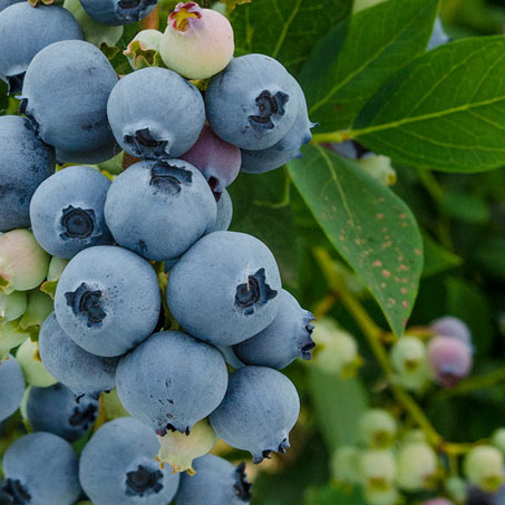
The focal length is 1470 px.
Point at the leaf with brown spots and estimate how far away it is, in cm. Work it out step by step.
Position in the image: (363, 227)
Edge pixels: (308, 145), (413, 303)
Span in the image = √((413 − 308)² + (303 − 145)²) = 190 px
Actual span ≈ 3.3 cm
Depth = focal length × actual span ÷ span in the image = 1470 × 3.3 ÷ 190 = 25.5 cm
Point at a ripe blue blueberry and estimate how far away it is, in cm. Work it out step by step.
Position in the image: (68, 105)
Edge pixels: (57, 42), (85, 162)
Span in the image = √((85 − 57)² + (162 − 42)²) = 123 px
Actual span ≈ 1.7 cm
Depth = focal length × actual span ÷ span in the image = 1470 × 1.7 ÷ 123 = 20.3 cm
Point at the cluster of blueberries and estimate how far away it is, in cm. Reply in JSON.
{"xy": [122, 226], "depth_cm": 19.2}
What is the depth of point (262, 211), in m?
0.28
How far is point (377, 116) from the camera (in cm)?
28.1
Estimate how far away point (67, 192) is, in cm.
19.7
